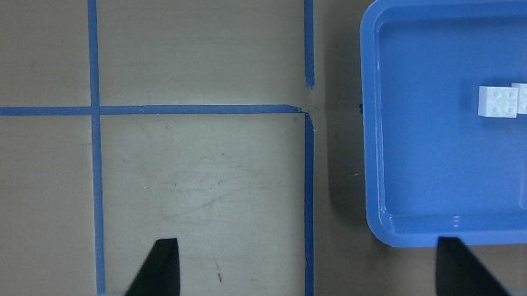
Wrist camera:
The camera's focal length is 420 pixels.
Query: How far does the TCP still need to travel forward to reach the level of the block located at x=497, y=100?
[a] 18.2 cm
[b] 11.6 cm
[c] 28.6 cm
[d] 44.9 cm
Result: c
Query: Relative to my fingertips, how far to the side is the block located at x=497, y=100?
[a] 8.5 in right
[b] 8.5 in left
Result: a
